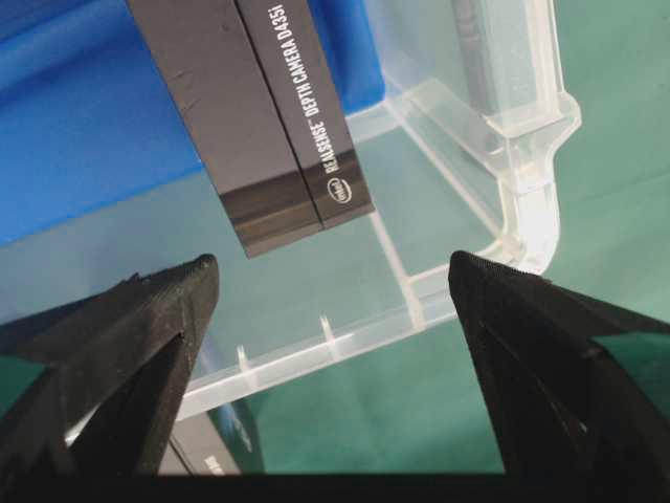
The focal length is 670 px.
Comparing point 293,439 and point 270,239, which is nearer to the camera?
point 270,239

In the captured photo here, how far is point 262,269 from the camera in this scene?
0.260m

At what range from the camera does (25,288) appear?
37.1cm

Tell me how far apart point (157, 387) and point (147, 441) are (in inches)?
0.56

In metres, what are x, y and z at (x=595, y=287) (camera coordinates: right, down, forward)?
(0.189, 0.029, 0.467)

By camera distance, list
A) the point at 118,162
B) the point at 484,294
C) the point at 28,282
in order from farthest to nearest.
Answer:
1. the point at 28,282
2. the point at 118,162
3. the point at 484,294

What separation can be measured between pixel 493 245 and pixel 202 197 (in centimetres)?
17.9

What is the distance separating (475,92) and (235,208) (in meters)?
0.092

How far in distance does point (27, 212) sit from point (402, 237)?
0.182m

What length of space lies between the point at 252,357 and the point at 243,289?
0.036 meters

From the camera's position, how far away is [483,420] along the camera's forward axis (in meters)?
0.509

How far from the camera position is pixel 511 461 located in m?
0.132

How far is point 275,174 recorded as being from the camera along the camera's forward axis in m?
0.235

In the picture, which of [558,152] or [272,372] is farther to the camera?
[558,152]

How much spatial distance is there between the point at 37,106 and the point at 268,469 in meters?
0.311

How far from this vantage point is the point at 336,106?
0.227 meters

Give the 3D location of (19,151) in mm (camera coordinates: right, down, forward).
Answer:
(-138, -43, 300)

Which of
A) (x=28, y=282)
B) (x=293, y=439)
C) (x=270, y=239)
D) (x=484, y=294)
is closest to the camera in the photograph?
(x=484, y=294)

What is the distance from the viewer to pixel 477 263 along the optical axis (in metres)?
0.150

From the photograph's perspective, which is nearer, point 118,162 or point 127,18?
point 127,18

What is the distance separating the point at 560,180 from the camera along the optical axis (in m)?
0.418

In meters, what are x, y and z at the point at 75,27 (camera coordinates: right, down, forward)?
(-0.104, -0.092, 0.278)

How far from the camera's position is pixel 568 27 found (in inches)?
14.48
